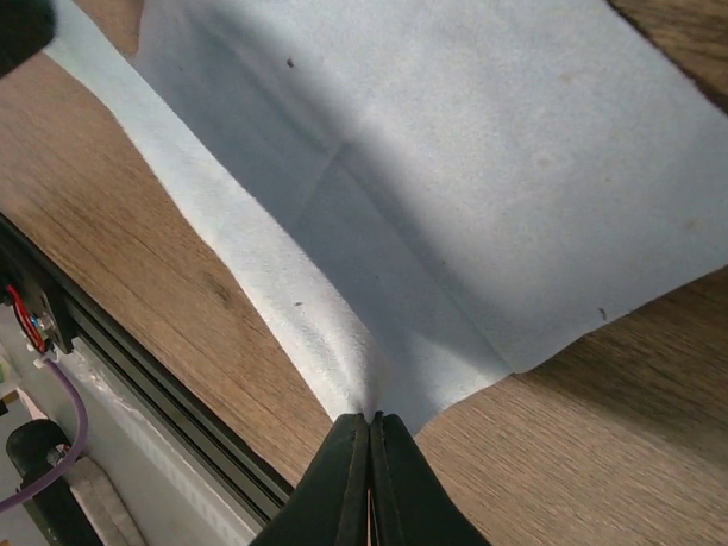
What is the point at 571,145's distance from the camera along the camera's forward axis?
0.242 ft

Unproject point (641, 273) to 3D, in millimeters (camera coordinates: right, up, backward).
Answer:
(45, 0, -75)

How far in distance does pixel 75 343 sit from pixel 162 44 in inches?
11.19

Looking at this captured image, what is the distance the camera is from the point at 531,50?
72mm

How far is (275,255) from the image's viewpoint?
10.3 centimetres

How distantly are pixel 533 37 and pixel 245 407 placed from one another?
0.178 meters

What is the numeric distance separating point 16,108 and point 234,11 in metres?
0.187

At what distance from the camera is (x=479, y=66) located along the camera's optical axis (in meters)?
0.078

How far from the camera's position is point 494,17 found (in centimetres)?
7.3

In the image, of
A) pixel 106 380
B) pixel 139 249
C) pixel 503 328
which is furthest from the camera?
pixel 106 380

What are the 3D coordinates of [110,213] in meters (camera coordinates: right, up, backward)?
(-0.113, 0.027, -0.205)

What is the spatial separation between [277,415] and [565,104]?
15.4 cm

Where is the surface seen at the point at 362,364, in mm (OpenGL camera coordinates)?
(0, -19, -99)

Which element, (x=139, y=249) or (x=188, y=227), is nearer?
(x=188, y=227)

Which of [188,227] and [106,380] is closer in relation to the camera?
[188,227]

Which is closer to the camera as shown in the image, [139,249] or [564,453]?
[564,453]

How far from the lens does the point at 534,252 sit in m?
0.085

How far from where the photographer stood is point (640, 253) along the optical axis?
74 mm

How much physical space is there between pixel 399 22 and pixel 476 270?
0.049m

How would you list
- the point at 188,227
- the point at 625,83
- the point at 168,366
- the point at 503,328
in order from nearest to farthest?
the point at 625,83
the point at 503,328
the point at 188,227
the point at 168,366

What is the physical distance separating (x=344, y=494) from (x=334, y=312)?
43mm

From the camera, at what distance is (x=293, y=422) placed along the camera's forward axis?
0.583 ft

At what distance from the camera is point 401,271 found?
0.096 meters
